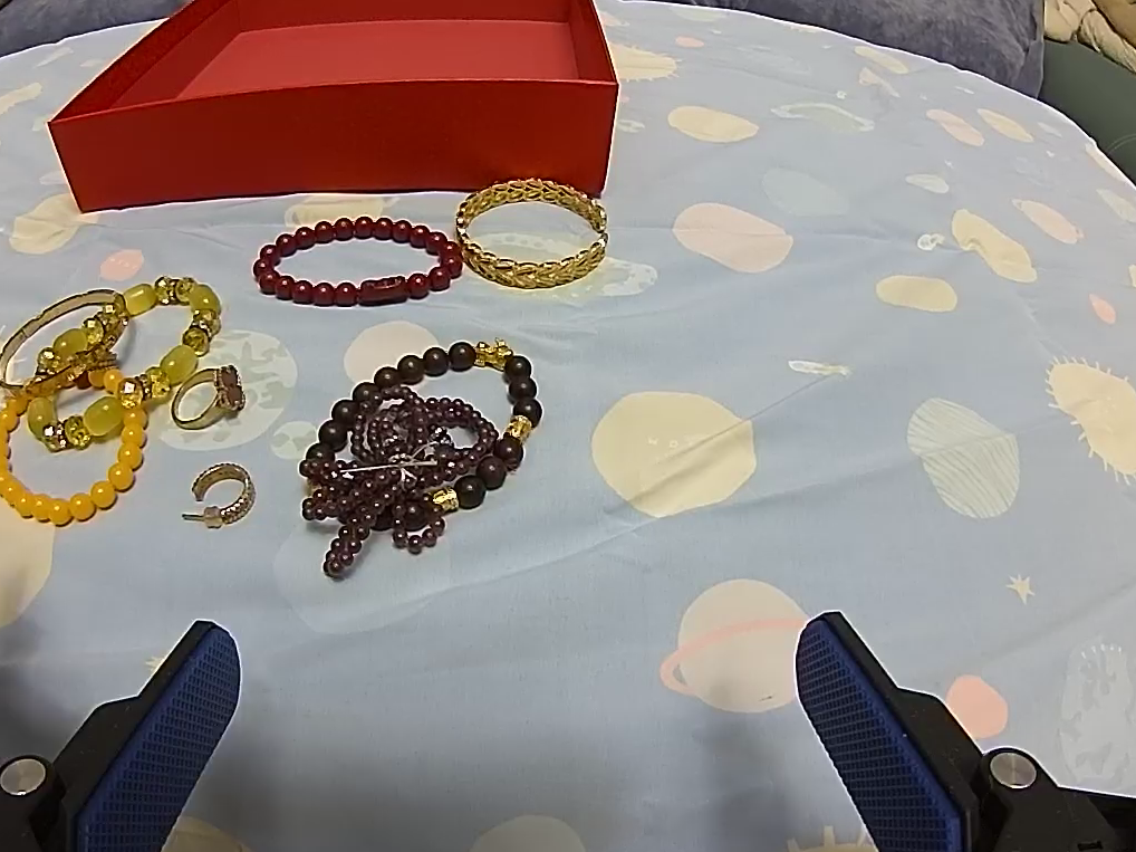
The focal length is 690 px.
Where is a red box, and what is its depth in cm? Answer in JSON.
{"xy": [308, 121], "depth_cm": 23.8}
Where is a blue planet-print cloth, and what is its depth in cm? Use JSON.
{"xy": [885, 357], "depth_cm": 21.7}
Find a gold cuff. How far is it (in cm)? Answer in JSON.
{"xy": [519, 191], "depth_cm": 26.3}
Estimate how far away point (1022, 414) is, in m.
0.203
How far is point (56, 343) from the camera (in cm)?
19.7
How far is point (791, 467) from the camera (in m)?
0.185
